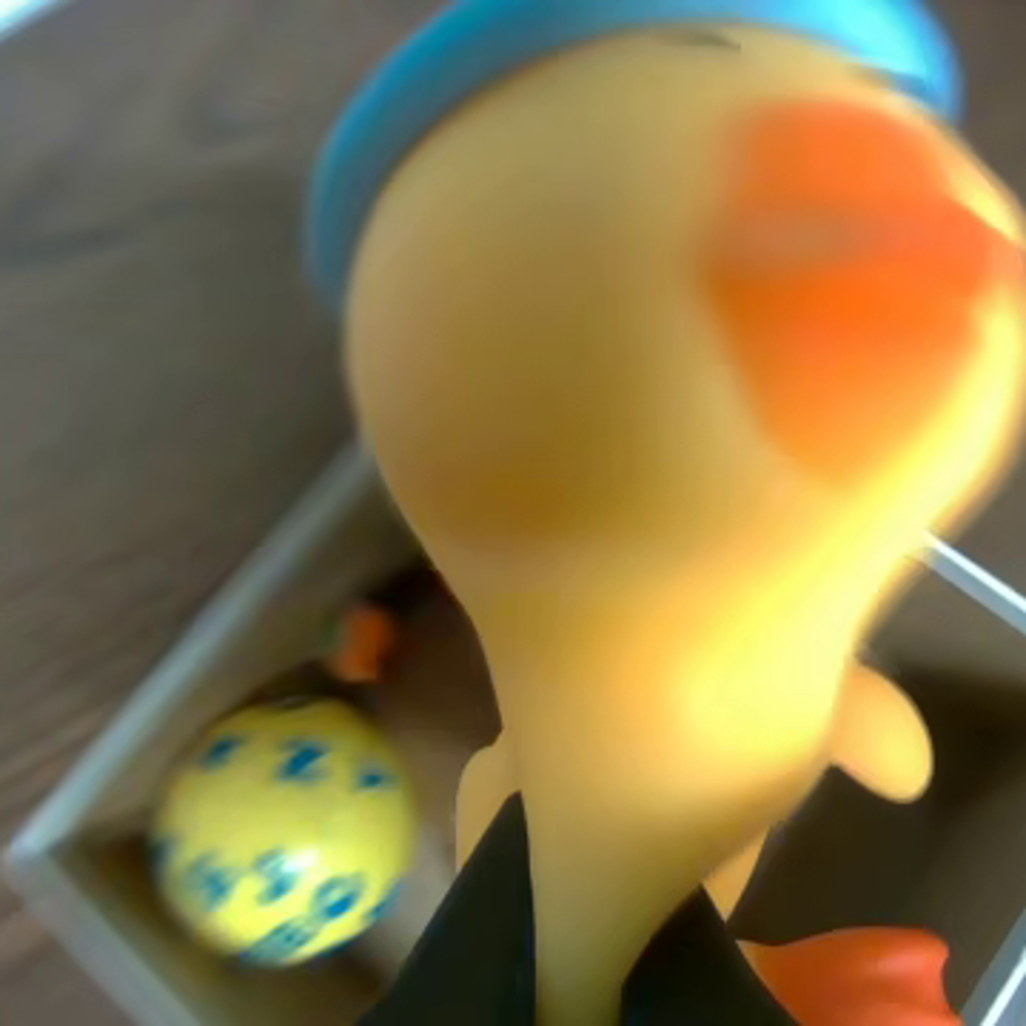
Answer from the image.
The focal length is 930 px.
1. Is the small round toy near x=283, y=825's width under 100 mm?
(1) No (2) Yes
2
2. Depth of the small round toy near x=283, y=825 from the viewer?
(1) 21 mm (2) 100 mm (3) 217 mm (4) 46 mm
3
